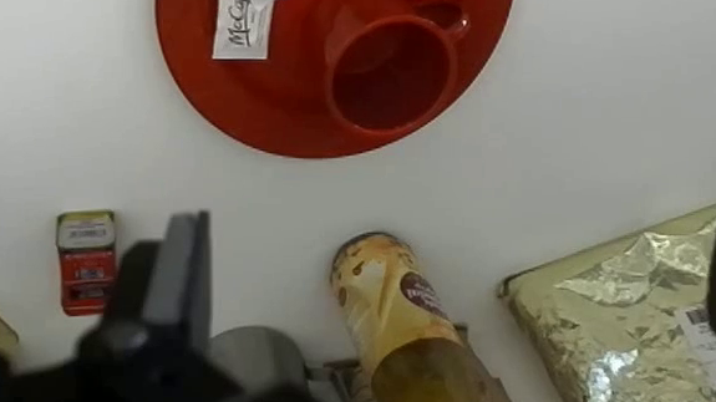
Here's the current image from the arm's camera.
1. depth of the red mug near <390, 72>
Maybe 65.9 centimeters.
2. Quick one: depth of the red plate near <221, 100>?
67.7 centimeters, roughly.
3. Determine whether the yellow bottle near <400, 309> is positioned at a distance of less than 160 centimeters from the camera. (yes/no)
Yes
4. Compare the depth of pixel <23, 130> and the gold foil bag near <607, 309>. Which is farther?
The gold foil bag near <607, 309>, I'd say.
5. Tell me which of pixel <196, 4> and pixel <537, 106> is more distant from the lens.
Pixel <537, 106> is farther.
